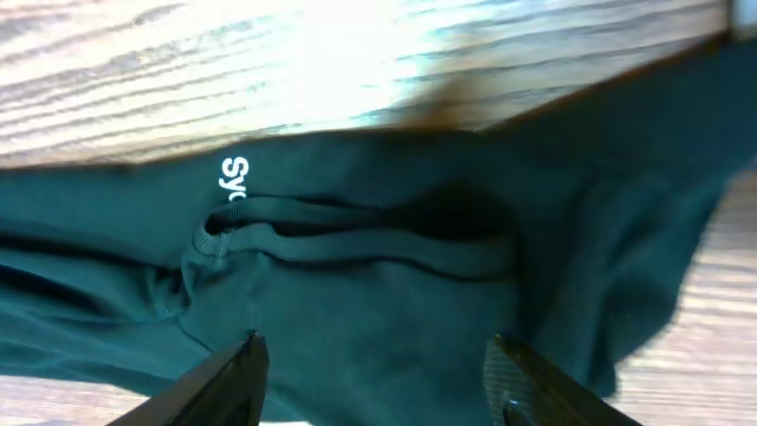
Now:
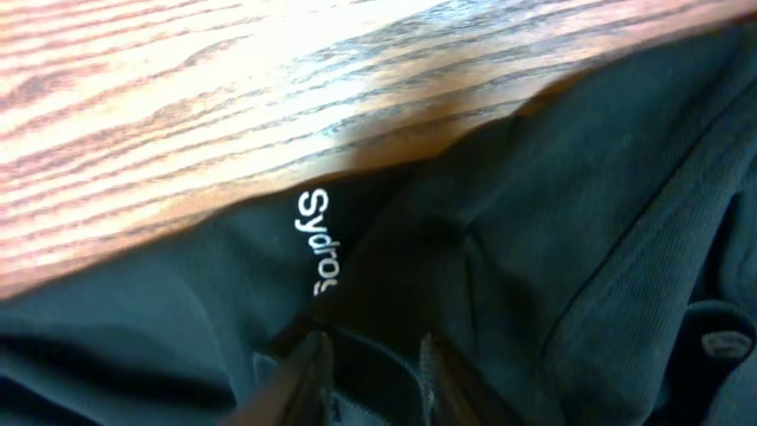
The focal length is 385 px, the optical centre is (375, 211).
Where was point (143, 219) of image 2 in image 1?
[101, 150]
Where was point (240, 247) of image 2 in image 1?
[176, 180]
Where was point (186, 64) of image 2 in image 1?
[135, 22]
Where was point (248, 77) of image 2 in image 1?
[186, 38]
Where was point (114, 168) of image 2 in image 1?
[76, 104]
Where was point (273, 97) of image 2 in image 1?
[206, 57]
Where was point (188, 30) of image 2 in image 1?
out of view
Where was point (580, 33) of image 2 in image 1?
[449, 28]
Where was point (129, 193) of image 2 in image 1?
[89, 126]
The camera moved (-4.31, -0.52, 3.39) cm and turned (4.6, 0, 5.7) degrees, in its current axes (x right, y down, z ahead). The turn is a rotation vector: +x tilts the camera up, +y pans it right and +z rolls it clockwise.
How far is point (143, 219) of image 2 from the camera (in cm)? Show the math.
Same point in image 1: (101, 150)
Lens distortion: small
With the camera's turn undone = (101, 150) rotated by (-4.6, 0, -5.7) degrees = (100, 209)
Disparity in x = 100 - 143 = -43 px
Pixels from centre = 100 - 375 = -275 px
Depth = (focal length · move right - pixels from centre · move ahead) / disparity = (385 · (-4.31) - (-275) · 3.39) / (-43) = (-1659.35 - (-932.25)) / (-43) = -727.1 / (-43) = 16.9 cm
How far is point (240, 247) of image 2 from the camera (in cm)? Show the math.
Same point in image 1: (176, 180)
Lens distortion: small
With the camera's turn undone = (176, 180) rotated by (-4.6, 0, -5.7) degrees = (176, 231)
Disparity in x = 176 - 240 = -64 px
Pixels from centre = 176 - 375 = -199 px
Depth = (focal length · move right - pixels from centre · move ahead) / disparity = (385 · (-4.31) - (-199) · 3.39) / (-64) = (-1659.35 - (-674.61)) / (-64) = -984.74 / (-64) = 15.4 cm
